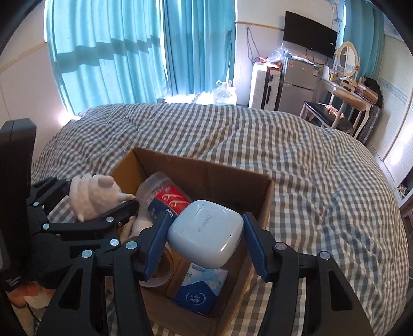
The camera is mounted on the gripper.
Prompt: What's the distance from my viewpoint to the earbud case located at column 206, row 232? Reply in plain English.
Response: I'd estimate 0.097 m.

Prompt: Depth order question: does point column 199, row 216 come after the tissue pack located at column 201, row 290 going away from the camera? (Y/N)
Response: N.

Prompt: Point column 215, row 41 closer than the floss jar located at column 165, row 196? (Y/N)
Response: N.

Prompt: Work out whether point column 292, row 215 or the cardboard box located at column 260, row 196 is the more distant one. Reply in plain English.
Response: It would be point column 292, row 215.

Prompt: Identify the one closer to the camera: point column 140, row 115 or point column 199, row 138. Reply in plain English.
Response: The closer one is point column 199, row 138.

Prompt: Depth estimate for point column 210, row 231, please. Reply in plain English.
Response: It's roughly 0.098 m from the lens.

